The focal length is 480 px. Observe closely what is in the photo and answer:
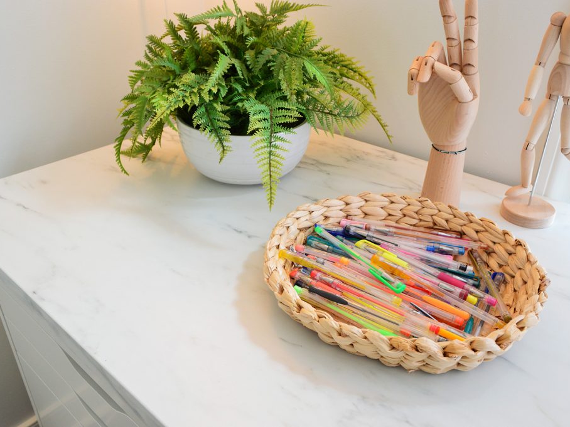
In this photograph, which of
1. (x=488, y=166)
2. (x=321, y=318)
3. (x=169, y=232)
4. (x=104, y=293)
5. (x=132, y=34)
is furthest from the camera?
(x=132, y=34)

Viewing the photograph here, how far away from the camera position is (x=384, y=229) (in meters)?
0.66

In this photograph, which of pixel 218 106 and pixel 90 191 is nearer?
pixel 218 106

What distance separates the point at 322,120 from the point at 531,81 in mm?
288

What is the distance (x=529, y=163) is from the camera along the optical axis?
68 cm

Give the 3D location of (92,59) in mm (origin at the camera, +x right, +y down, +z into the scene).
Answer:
(-416, -333, 1029)

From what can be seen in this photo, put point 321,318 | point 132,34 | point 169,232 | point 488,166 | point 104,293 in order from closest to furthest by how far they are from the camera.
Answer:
1. point 321,318
2. point 104,293
3. point 169,232
4. point 488,166
5. point 132,34

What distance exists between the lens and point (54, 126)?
1.02 meters

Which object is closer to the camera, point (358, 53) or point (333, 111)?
point (333, 111)

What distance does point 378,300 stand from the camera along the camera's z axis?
1.79ft

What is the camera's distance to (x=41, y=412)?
3.14ft

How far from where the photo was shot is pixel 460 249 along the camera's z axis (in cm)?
62

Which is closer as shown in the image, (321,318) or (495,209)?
(321,318)

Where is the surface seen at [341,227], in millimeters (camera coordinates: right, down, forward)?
(78, 19, 668)

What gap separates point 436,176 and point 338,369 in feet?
1.13

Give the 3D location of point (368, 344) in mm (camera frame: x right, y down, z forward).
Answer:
(81, 129, 471)

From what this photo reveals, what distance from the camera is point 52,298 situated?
58cm

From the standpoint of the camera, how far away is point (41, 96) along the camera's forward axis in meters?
0.98

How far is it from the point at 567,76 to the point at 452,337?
1.18ft

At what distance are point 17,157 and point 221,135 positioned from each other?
1.83ft

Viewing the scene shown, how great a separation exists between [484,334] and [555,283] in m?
0.16

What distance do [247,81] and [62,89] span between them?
52cm

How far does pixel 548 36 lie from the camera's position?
586mm
